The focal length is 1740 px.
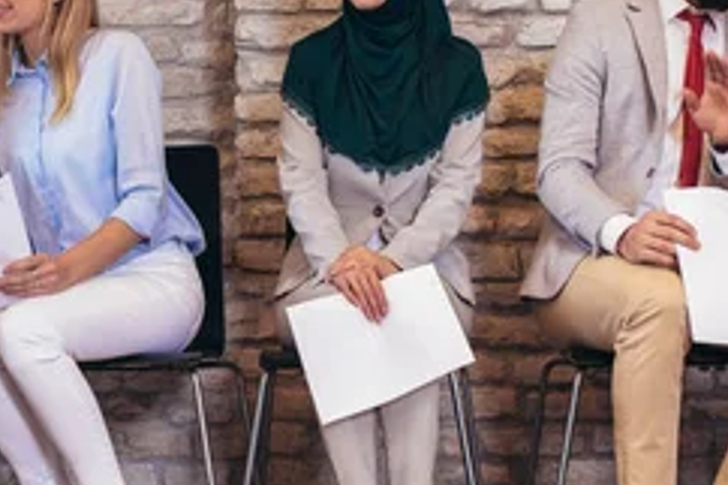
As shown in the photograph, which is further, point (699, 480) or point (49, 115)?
point (699, 480)

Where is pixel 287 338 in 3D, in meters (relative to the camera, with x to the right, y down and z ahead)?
(-0.16, 0.20, 3.65)

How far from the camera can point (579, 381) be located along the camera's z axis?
3.61 metres

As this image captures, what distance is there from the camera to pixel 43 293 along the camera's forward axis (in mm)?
3437

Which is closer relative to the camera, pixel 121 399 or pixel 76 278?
pixel 76 278

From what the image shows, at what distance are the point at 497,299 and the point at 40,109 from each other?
1229mm

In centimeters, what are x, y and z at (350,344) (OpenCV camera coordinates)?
(-3, 20, 344)

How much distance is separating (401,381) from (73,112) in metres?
0.88

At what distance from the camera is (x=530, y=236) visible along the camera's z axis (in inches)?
166

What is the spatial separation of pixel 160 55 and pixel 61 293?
1.12 metres

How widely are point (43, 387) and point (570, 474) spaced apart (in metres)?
1.47

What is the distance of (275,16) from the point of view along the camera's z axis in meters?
4.15

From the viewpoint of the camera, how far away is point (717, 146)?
365cm

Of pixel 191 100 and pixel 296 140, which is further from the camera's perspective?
pixel 191 100

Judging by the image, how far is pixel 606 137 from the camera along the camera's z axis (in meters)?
3.77

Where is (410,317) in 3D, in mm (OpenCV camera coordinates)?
(91, 149, 3455)

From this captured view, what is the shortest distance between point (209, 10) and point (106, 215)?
0.93 m

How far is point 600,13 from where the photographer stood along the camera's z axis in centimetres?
378

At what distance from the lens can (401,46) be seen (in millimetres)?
3744

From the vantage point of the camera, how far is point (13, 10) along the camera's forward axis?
11.6ft

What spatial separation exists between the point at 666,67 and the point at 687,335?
0.62m
